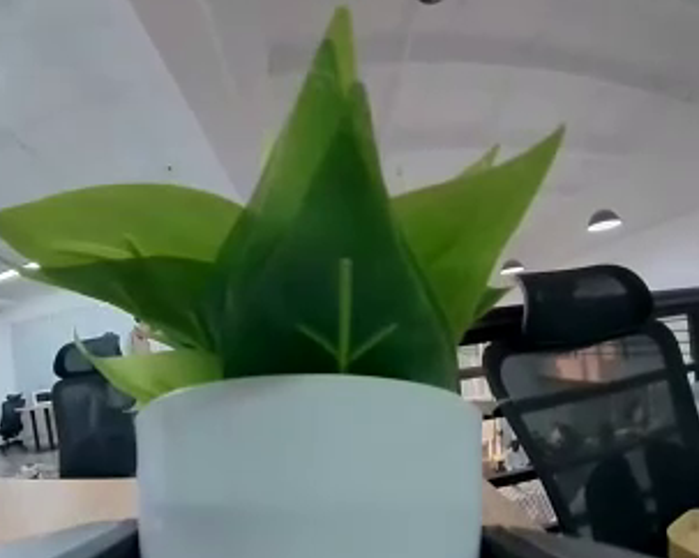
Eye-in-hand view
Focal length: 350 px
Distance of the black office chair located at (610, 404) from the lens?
about 0.559 m
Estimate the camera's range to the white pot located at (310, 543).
about 0.057 m
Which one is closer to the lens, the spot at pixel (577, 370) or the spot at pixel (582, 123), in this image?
the spot at pixel (577, 370)
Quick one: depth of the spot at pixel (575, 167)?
about 5.169 m
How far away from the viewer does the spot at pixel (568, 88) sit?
about 3.708 m
